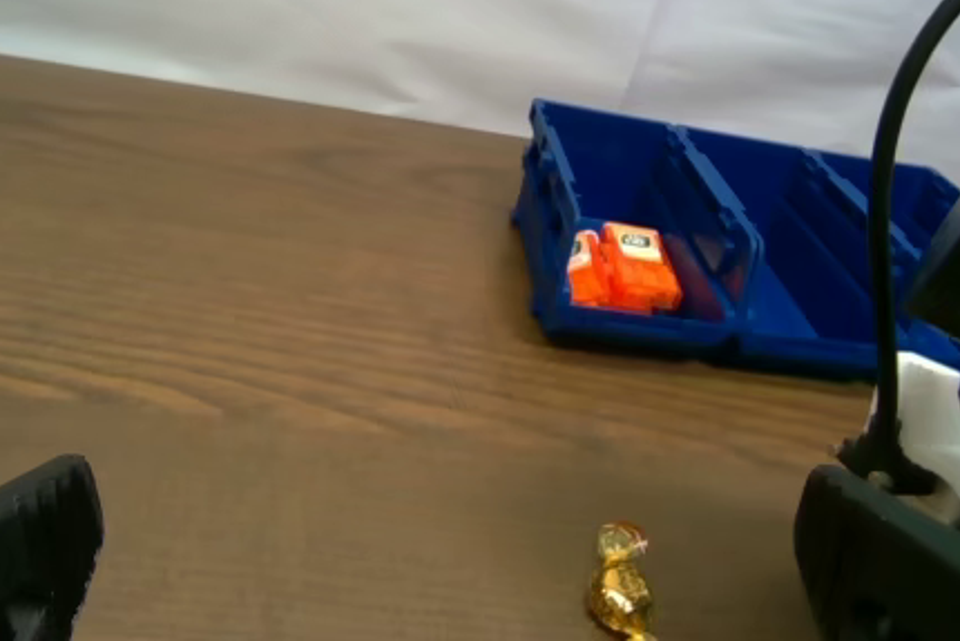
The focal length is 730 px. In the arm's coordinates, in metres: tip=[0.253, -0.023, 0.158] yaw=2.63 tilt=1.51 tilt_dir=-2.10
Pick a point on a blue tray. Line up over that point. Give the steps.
Blue tray: pixel (695, 173)
Where the gripper would land: below the picture
Offset right in the picture ≈ 0.150 m
Offset up in the picture ≈ 0.330 m
Picture right, in the arm's axes = (cos(yaw), sin(yaw)) = (cos(2.63), sin(2.63)) = (-0.872, 0.490)
Picture up, in the arm's axes = (-sin(yaw), cos(yaw)) = (-0.490, -0.872)
Move = offset right × picture right + offset up × picture up = 0.150 × (-0.872, 0.490) + 0.330 × (-0.490, -0.872) = (-0.292, -0.214) m
Goal = tip + move = (0.253, -0.023) + (-0.292, -0.214) = (-0.039, -0.237) m
Distance to move = √((-0.292)² + (-0.214)²) = 0.362 m
Lined up before moving (within 0.02 m)? 0.362 ≥ 0.02, so no
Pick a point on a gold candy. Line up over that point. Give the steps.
Gold candy: pixel (619, 597)
Where the gripper would land: below the picture
Offset right in the picture ≈ 0.094 m
Offset up in the picture ≈ 0.101 m
Picture right, in the arm's axes = (cos(yaw), sin(yaw)) = (cos(2.63), sin(2.63)) = (-0.872, 0.490)
Picture up, in the arm's axes = (-sin(yaw), cos(yaw)) = (-0.490, -0.872)
Move = offset right × picture right + offset up × picture up = 0.094 × (-0.872, 0.490) + 0.101 × (-0.490, -0.872) = (-0.131, -0.042) m
Goal = tip + move = (0.253, -0.023) + (-0.131, -0.042) = (0.122, -0.065) m
Distance to move = √((-0.131)² + (-0.042)²) = 0.138 m
Lined up before moving (within 0.02 m)? 0.138 ≥ 0.02, so no
